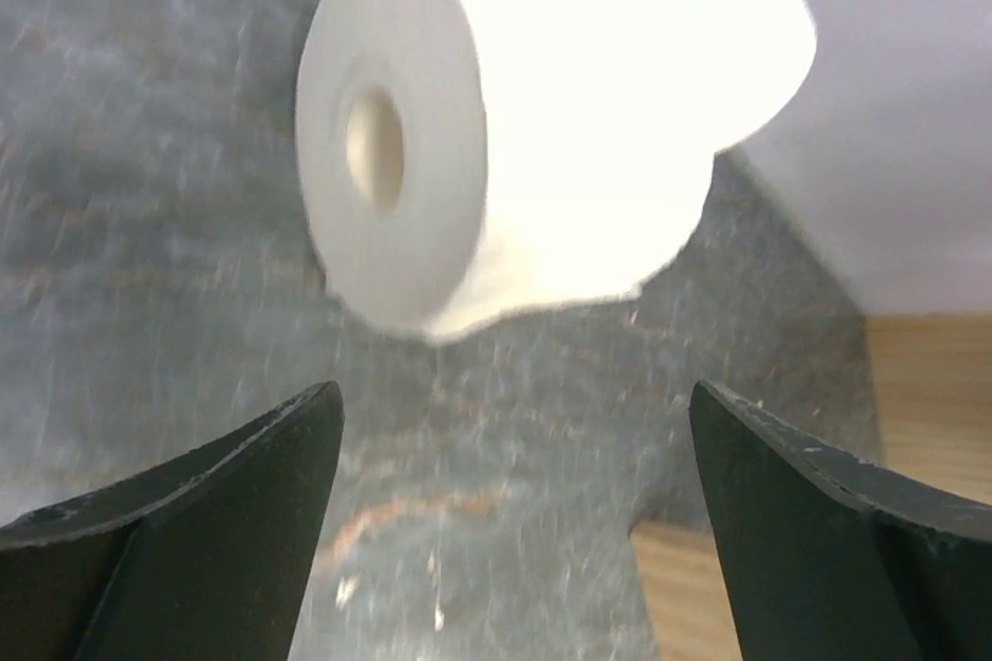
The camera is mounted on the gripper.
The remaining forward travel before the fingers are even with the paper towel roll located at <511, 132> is 0.054 meters.
